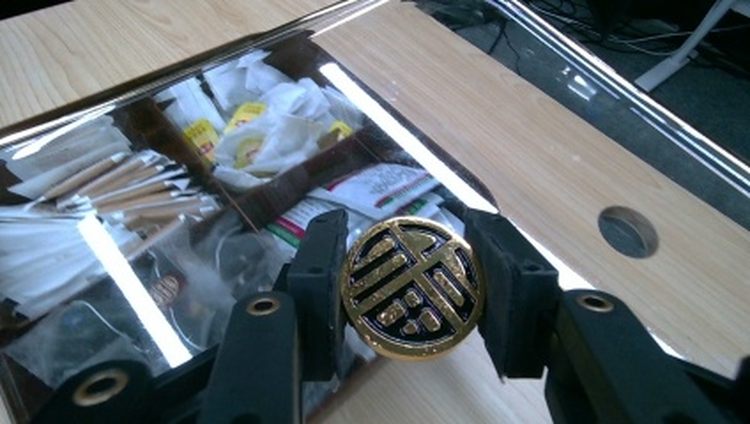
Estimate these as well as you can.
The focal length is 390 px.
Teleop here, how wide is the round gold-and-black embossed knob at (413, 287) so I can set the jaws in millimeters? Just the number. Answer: 32
